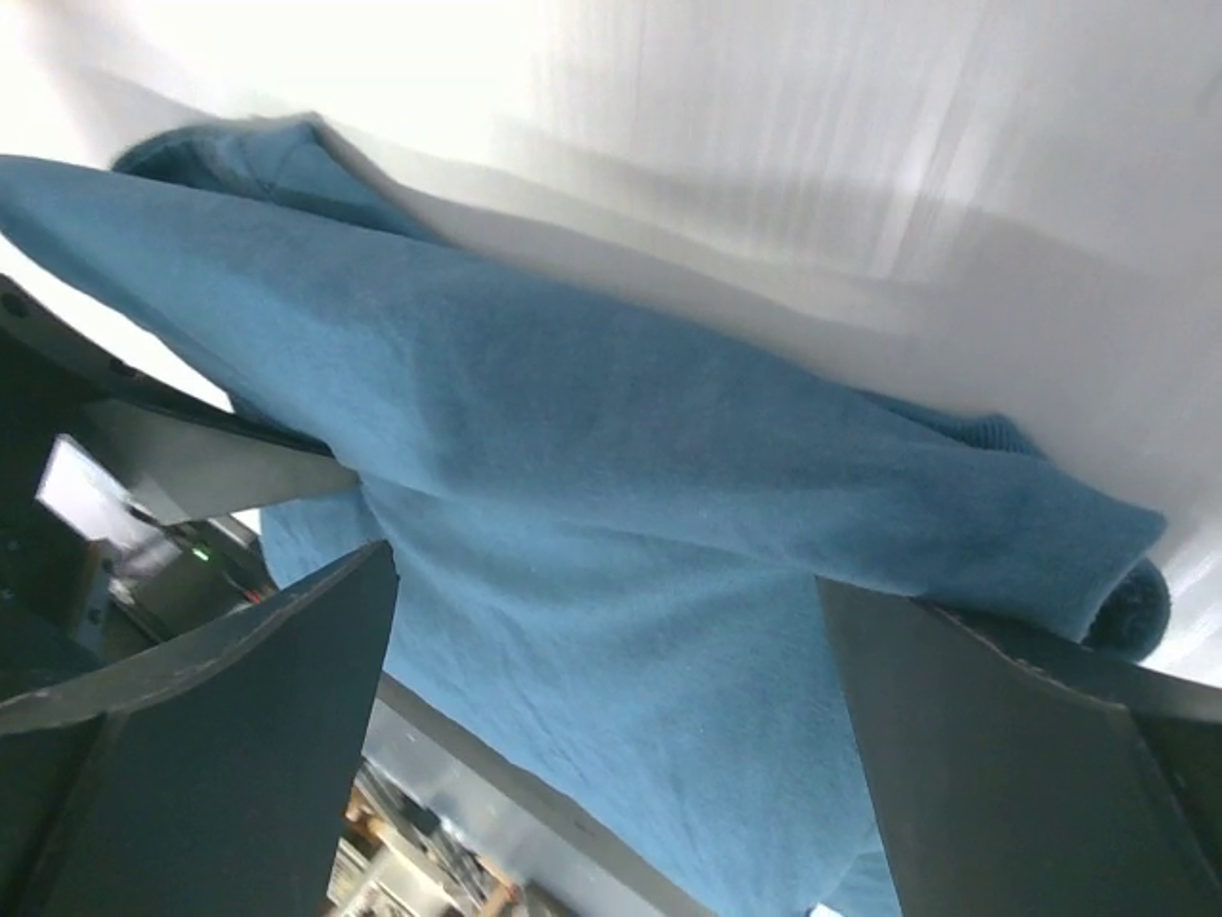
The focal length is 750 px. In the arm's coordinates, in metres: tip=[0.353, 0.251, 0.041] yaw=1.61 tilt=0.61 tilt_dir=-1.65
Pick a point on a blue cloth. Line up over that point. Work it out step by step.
Blue cloth: pixel (613, 495)
Where the gripper would land: (691, 441)
Gap right in the image ≈ -0.002 m
Gap up in the image ≈ 0.009 m, ignoring height (the point only appears below the landing spot because of the viewpoint)
Image right, in the arm's axes = (cos(yaw), sin(yaw)) = (cos(1.61), sin(1.61)) = (-0.039, 0.999)
Image up, in the arm's axes = (-sin(yaw), cos(yaw)) = (-0.999, -0.039)
Move = gap right × image right + gap up × image up = -0.002 × (-0.039, 0.999) + 0.009 × (-0.999, -0.039) = (-0.009, -0.002) m
Goal = tip + move = (0.353, 0.251) + (-0.009, -0.002) = (0.344, 0.249) m
Length of the move = √((-0.009)² + (-0.002)²) = 0.009 m
Lined up before moving (within 0.02 m)? 0.009 < 0.02, so yes
